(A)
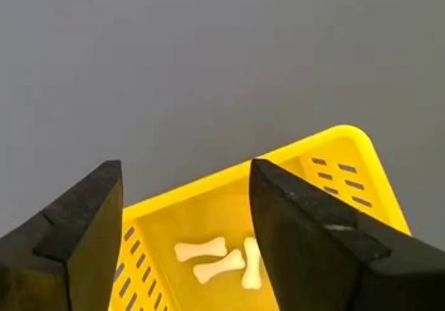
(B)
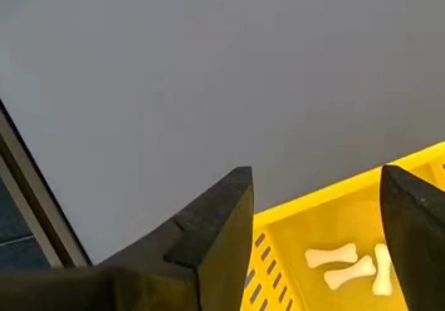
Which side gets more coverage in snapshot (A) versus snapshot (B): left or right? right
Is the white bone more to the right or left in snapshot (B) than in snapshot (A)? right
